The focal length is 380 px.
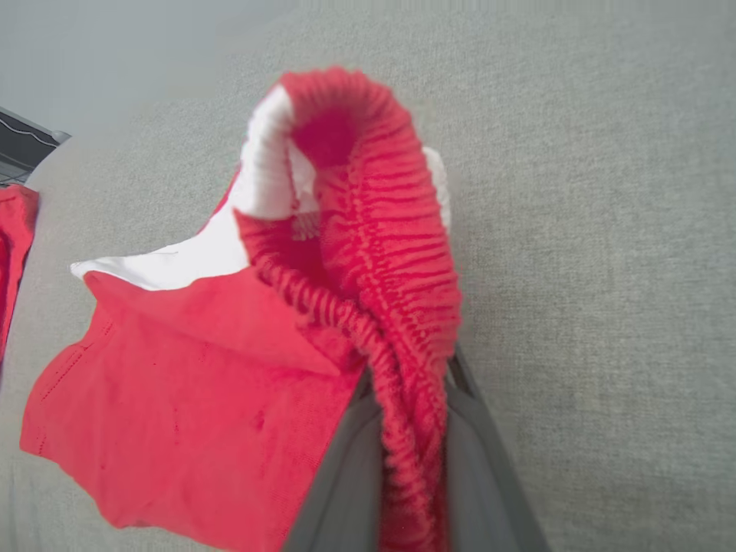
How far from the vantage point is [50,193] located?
44.1cm

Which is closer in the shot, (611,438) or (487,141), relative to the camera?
(611,438)

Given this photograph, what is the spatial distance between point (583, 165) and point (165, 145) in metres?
0.309

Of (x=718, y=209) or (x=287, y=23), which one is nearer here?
(x=718, y=209)

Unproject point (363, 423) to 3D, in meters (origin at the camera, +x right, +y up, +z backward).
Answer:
(-0.001, -0.026, -0.068)

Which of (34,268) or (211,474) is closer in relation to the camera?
(211,474)

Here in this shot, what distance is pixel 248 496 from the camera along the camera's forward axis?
142 mm

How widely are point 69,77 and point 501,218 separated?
94.2 centimetres

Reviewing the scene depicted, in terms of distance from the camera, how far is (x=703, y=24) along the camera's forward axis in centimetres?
12.7

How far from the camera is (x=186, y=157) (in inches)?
11.41

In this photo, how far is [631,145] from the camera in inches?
4.99

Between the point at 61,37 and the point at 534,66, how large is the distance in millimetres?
827

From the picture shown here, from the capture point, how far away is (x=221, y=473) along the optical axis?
0.151m

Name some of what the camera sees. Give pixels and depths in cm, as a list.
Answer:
- gathered elastic waistband (397,253): 7.9 cm
- shorts (174,406): 17.8 cm

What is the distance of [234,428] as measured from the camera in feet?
0.508

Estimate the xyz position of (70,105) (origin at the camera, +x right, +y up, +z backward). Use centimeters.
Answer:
(-61.6, 35.5, -83.0)

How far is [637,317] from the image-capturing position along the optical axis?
0.363ft

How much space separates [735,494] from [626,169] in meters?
0.105
